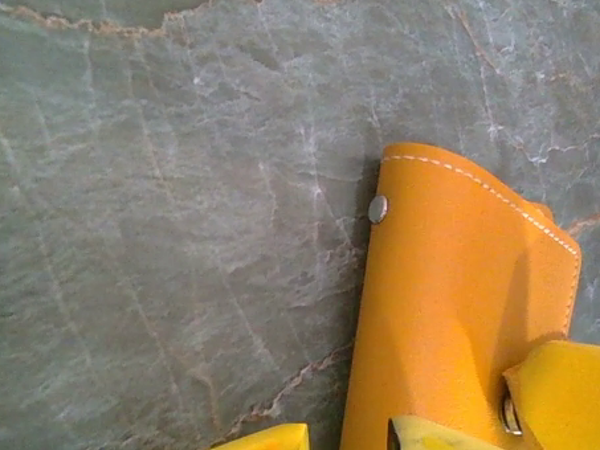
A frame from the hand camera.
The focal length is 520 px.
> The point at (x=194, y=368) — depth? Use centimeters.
9.6
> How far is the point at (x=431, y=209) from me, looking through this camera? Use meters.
0.116
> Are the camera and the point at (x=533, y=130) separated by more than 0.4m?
No.
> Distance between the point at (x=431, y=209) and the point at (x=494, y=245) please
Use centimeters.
2.4
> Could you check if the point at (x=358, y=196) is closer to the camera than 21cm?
Yes.
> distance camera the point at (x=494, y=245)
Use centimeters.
12.7
